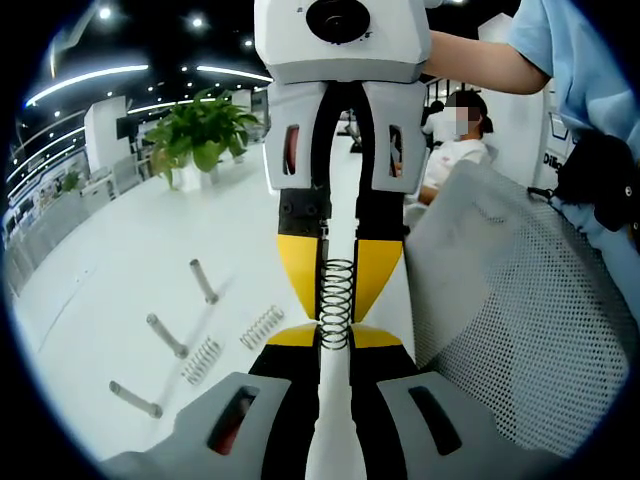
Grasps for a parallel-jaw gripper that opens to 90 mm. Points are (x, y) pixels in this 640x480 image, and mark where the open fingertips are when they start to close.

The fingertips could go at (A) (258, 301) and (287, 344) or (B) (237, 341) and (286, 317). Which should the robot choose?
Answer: A

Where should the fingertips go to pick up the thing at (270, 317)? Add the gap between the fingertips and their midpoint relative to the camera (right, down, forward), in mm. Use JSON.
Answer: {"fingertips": [[251, 320], [276, 337]], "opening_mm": 35, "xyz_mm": [-64, 94, 187]}

